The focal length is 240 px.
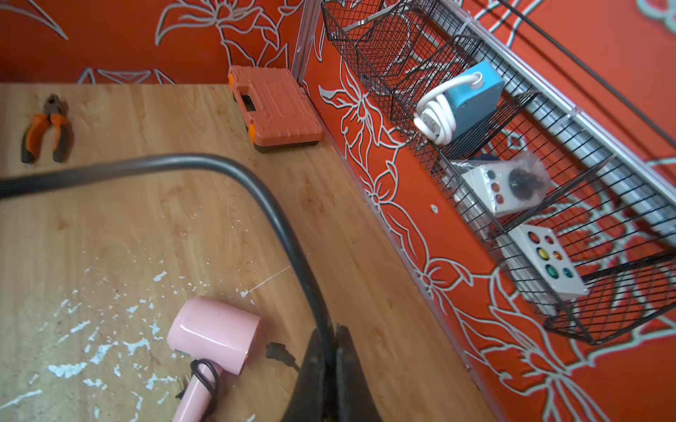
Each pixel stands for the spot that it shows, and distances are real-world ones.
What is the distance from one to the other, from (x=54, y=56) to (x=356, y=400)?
33.30 inches

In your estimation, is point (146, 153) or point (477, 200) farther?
point (146, 153)

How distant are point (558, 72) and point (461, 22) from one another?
0.499 ft

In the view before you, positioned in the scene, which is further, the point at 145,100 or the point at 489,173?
the point at 145,100

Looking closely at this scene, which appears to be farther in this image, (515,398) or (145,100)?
(145,100)

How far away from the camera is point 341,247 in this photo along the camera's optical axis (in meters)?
0.548

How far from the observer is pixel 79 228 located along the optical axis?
1.302 ft

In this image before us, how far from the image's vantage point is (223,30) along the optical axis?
2.086 feet

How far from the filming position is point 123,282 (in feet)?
1.245

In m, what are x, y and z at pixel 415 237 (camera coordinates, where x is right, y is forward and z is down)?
(0.209, 0.580, 0.073)

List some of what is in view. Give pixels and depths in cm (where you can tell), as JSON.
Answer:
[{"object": "black cord", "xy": [272, 216]}, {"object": "orange tool case", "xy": [273, 110], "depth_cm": 62.5}]

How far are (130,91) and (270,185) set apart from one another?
0.399m

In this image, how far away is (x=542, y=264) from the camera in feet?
0.902

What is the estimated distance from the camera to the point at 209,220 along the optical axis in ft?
1.568

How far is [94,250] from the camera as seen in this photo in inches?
15.31

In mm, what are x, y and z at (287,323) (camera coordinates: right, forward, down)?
(-78, 429, 199)

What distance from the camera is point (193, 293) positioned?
15.91 inches

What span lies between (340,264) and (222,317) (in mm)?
256
